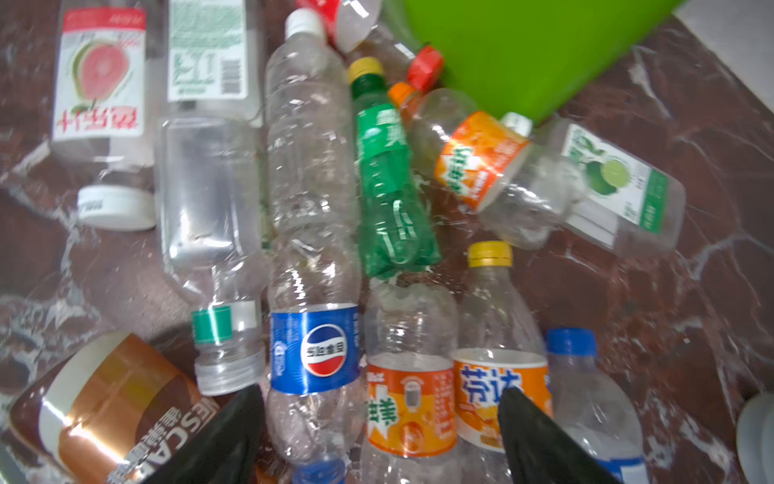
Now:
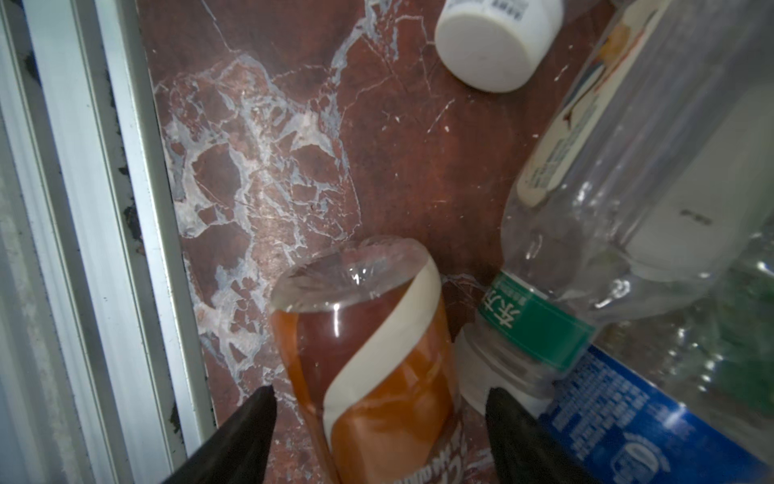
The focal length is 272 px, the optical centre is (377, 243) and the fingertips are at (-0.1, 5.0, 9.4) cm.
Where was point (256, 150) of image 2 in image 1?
[32, 343]
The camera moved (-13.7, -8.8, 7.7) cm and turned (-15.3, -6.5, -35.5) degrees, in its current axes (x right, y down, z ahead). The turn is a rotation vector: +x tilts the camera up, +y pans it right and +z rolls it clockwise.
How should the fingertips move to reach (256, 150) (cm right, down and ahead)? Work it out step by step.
In image 1: (32, 343)
Lens distortion: small
With the camera's turn undone = (32, 343) rotated by (15.3, 6.5, 35.5) degrees = (117, 76)
Parallax in x = 117 - 256 = -139 px
Pixels from centre = 117 - 377 = -260 px
Depth = (focal length × move right - pixels from centre × move ahead) / parallax = (272 × (-13.7) - (-260) × 7.7) / (-139) = (-3726.4 - (-2002)) / (-139) = -1724.4 / (-139) = 12.4 cm
Right of the camera ≈ -5.5 cm
Down from the camera ≈ -4.0 cm
Offset = (right, down, depth) - fingertips = (-5.5, -4.0, 12.4) - (-0.1, 5.0, 9.4) = (-5.4, -9.0, 3.0) cm
Is that point where the fingertips would close? no
